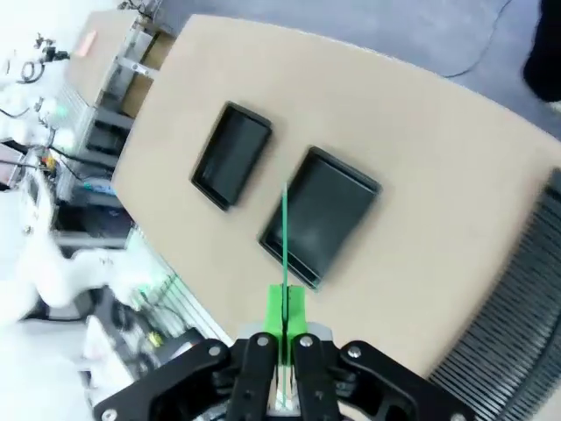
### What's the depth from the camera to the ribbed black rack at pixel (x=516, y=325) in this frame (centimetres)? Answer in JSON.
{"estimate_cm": 31.1}

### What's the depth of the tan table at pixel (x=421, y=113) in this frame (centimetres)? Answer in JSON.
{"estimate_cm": 43.1}

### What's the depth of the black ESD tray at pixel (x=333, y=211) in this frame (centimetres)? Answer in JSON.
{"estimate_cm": 49.8}

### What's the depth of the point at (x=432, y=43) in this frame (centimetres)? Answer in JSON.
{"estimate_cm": 119.7}

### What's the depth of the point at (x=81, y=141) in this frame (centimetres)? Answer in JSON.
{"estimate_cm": 153.9}

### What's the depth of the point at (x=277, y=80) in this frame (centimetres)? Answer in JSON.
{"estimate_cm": 58.0}

